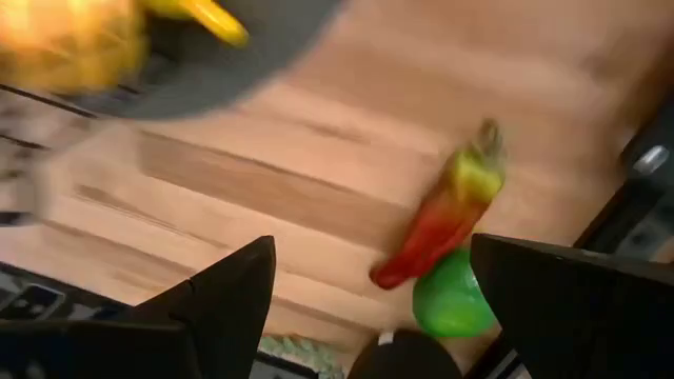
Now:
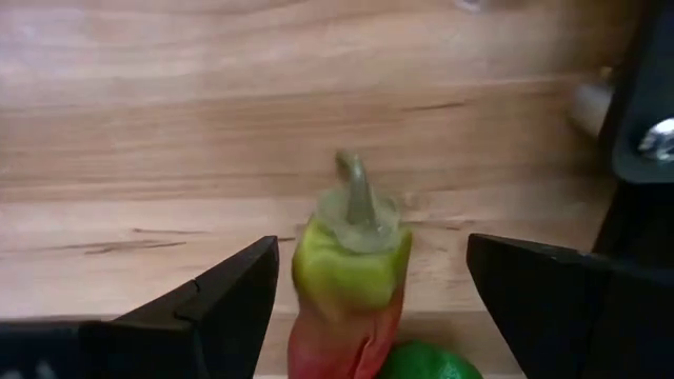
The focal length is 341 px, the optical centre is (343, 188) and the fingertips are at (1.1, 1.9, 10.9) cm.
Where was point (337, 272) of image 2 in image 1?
[474, 175]
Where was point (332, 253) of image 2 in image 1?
[474, 166]
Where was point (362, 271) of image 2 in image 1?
[486, 178]
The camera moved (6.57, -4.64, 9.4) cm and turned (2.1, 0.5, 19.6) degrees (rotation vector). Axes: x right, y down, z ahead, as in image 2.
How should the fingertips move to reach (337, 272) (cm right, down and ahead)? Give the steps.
Same point in image 1: (474, 175)
Lens distortion: small
Corrected for the turn = (474, 175) rotated by (-2.1, -0.5, -19.6) degrees = (461, 145)
Parallax in y = 145 − 272 = -127 px
Pixels from centre = 145 − 188 = -43 px
Depth = (focal length × move down − pixels from centre × move ahead) / parallax = (341 × (-4.64) − (-43) × 9.4) / (-127) = (-1582.24 − (-404.2)) / (-127) = -1178.04 / (-127) = 9.3 cm
Right of the camera = (x − centre x) × depth / focal length = (337 − 343) × 9.3 / 341 = -0.2 cm
Down from the camera = (y − centre y) × depth / focal length = (272 − 188) × 9.3 / 341 = 2.3 cm
From the fingertips = (right, down, depth) − fingertips = (-0.2, 2.3, 9.3) − (1.1, 1.9, 10.9) = (-1.3, 0.4, -1.6) cm
Between the fingers? yes
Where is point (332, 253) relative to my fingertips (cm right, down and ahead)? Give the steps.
Same point in image 1: (474, 166)
Lens distortion: small
Corrected for the turn = (474, 166) rotated by (-2.1, -0.5, -19.6) degrees = (457, 137)
Parallax in x = 457 − 332 = 125 px
Pixels from centre = 457 − 343 = 114 px
Depth = (focal length × move right − pixels from centre × move ahead) / parallax = (341 × 6.57 − 114 × 9.4) / 125 = (2240.37 − 1071.6) / 125 = 1168.77 / 125 = 9.4 cm
Right of the camera = (x − centre x) × depth / focal length = (332 − 343) × 9.4 / 341 = -0.3 cm
Down from the camera = (y − centre y) × depth / focal length = (253 − 188) × 9.4 / 341 = 1.8 cm
From the fingertips = (right, down, depth) − fingertips = (-0.3, 1.8, 9.4) − (1.1, 1.9, 10.9) = (-1.4, -0.1, -1.5) cm
Between the fingers? yes
